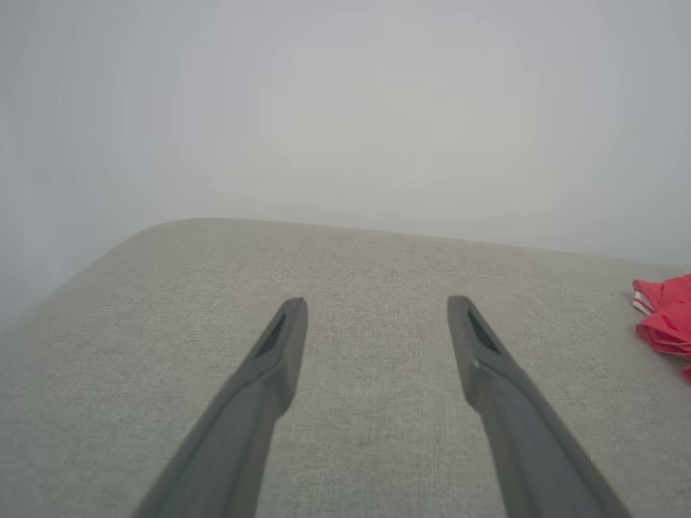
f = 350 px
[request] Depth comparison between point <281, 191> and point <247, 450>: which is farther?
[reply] point <281, 191>
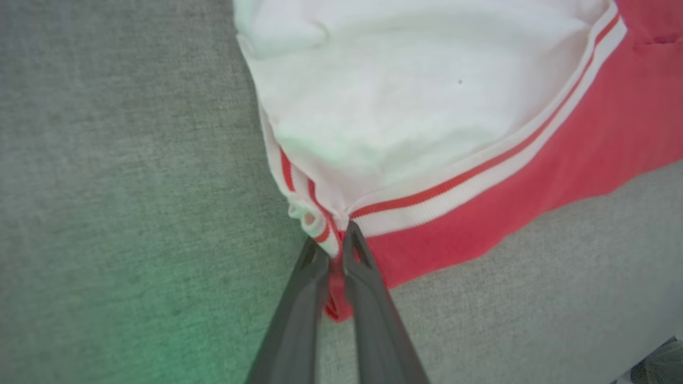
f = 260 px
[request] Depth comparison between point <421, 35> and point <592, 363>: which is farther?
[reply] point <592, 363>
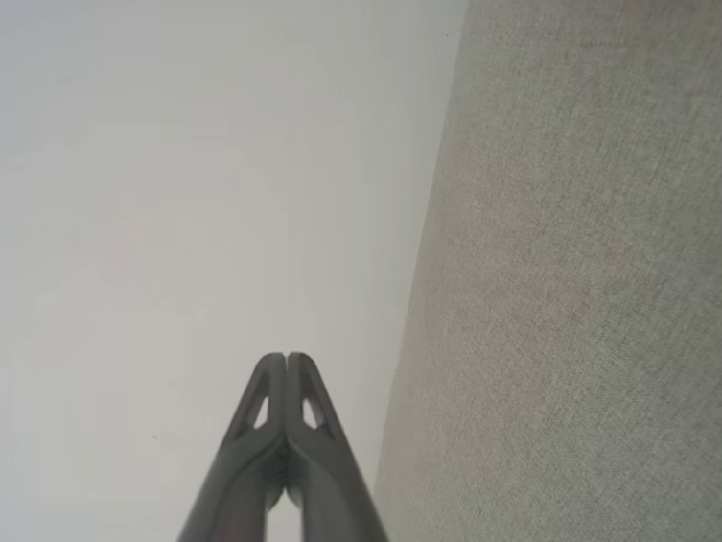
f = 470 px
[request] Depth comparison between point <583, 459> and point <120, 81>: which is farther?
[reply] point <120, 81>
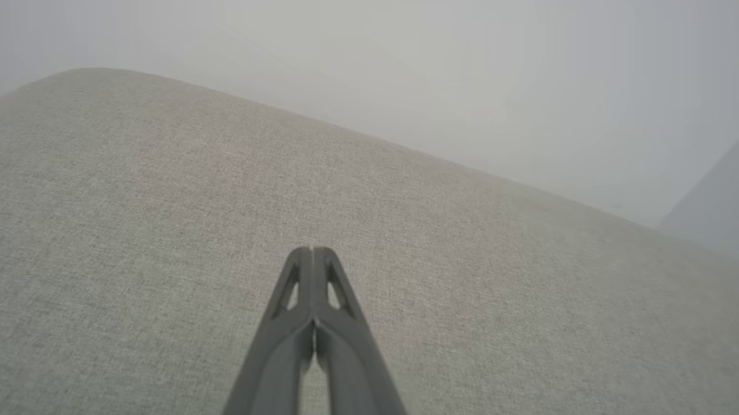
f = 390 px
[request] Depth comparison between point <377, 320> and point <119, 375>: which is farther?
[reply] point <377, 320>
